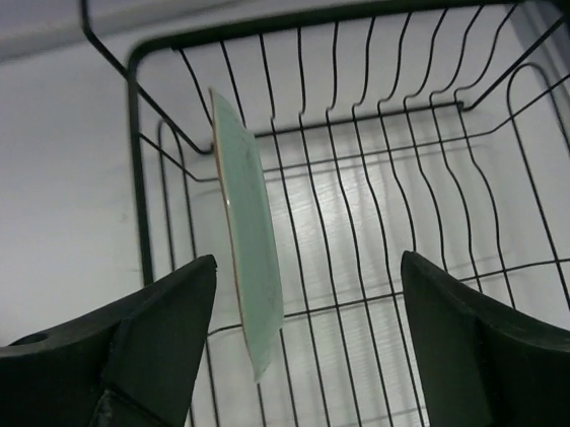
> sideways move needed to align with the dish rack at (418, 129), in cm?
Roughly 10.3 cm to the right.
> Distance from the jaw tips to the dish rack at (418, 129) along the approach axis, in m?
Roughly 0.242 m ahead of the tips.
